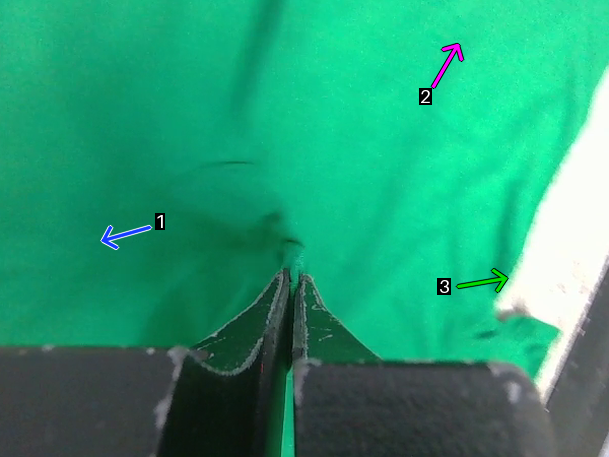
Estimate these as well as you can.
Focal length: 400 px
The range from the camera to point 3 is 267 mm.
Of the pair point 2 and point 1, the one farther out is point 2.
